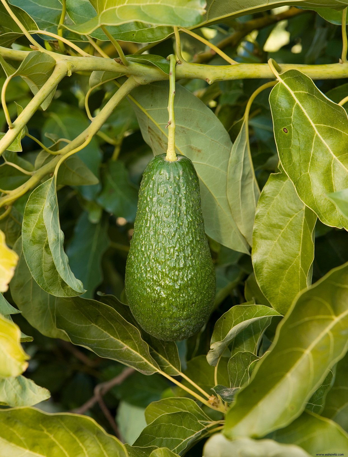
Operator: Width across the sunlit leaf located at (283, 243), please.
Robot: Somewhere near 0.043 m.
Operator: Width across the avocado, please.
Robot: Somewhere near 0.054 m.
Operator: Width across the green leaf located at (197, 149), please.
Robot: Somewhere near 0.057 m.
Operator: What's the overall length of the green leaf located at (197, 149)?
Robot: I'd say 0.143 m.
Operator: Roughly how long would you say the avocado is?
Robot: Somewhere around 0.124 m.
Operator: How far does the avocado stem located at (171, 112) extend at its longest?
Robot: That's around 0.071 m.
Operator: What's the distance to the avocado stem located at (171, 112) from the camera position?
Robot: Around 0.415 m.
